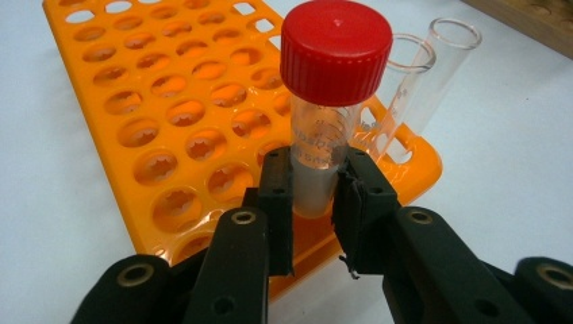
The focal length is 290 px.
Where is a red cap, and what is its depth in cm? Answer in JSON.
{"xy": [337, 33], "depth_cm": 4.6}
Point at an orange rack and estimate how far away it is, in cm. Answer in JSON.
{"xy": [172, 61], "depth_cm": 15.9}
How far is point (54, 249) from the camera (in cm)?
14.7
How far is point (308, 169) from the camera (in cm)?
8.4
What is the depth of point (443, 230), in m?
0.067
